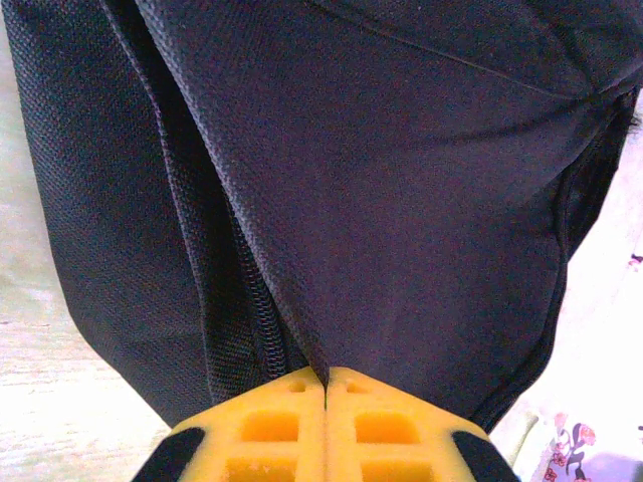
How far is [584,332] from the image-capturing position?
55.1cm

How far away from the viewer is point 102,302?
0.13 meters

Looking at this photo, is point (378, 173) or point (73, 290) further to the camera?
point (378, 173)

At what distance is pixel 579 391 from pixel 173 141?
0.73 meters

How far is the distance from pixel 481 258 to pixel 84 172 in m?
0.21

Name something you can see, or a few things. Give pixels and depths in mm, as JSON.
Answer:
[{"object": "black cloth", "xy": [402, 201], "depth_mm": 190}, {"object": "zip", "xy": [263, 342], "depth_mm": 112}]

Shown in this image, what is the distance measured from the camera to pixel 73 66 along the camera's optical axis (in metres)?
0.11

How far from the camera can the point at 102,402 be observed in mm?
156

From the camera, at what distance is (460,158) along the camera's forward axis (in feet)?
0.67

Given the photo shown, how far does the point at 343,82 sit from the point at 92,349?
0.14m

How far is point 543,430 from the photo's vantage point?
20.28 inches

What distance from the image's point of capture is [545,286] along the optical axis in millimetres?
266

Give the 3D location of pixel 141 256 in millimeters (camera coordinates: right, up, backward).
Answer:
(-59, -5, -129)

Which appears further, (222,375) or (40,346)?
(40,346)

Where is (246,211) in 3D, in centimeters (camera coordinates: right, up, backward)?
(-1.7, 0.7, -8.8)

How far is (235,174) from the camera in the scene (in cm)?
8.9

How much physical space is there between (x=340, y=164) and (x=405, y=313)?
0.10m

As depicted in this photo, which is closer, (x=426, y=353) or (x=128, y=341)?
(x=128, y=341)
